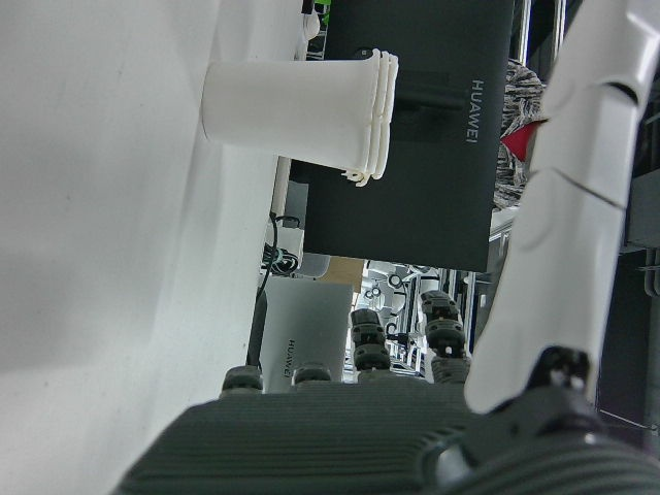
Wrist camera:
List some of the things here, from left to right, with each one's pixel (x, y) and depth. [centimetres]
- black cable: [286, 262]; 76.7 cm
- black computer monitor: [431, 204]; 79.7 cm

